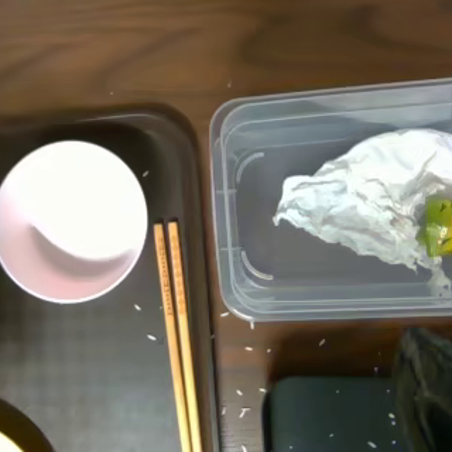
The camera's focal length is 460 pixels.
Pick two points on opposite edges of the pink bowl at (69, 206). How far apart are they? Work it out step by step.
True size ≈ 12.0 cm
Edge pixels: (69, 141), (69, 302)
Apparent size = 302 − 141 = 161 px
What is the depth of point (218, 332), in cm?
36.4
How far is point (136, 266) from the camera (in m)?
0.38
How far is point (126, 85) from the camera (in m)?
0.40
